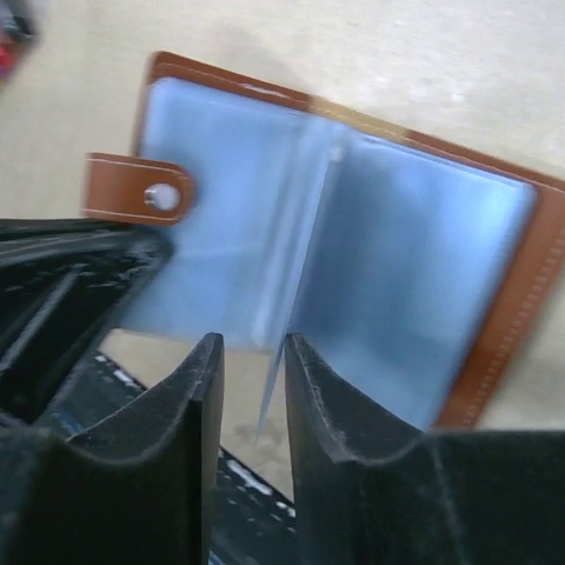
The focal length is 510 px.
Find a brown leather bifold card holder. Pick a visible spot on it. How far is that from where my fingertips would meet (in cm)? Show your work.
Where the fingertips would meet: at (253, 343), depth: about 15.0 cm
Brown leather bifold card holder: at (372, 240), depth: about 17.6 cm
Ahead = object depth - fingertip depth = 17.6 - 15.0 = 2.6 cm
Right of the fingertips: about 4.1 cm
Down from the fingertips: about -3.3 cm
Straight-line distance = sqrt(ahead^2 + right^2 + down^2) = sqrt(2.6^2 + 4.1^2 + (-3.3)^2) = 5.9 cm
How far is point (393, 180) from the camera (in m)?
0.168
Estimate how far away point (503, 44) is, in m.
0.147
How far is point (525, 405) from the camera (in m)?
0.160
